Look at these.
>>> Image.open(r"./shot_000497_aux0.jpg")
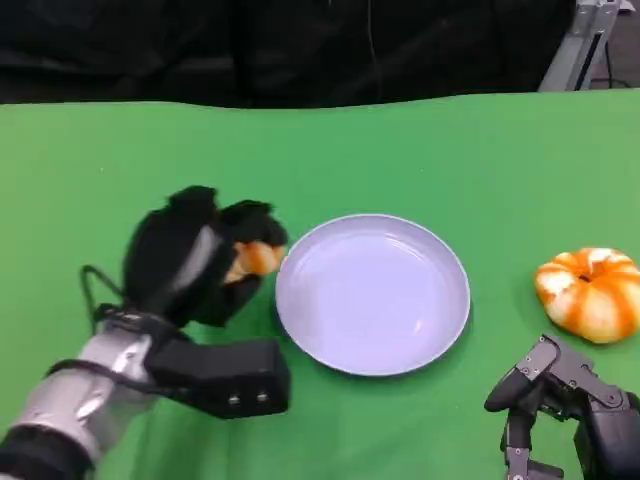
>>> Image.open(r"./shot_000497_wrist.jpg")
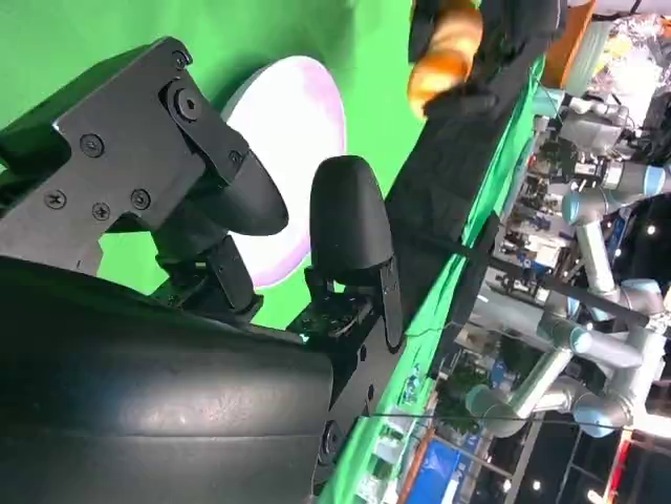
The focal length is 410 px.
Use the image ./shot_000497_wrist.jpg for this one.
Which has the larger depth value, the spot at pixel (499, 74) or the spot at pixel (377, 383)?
the spot at pixel (499, 74)
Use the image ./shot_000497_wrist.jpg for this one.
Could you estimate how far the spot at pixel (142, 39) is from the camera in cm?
20.8cm
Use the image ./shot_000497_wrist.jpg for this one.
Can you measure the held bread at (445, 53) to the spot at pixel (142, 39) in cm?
19.2cm
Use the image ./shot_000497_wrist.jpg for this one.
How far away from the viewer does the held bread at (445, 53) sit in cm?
28.2cm
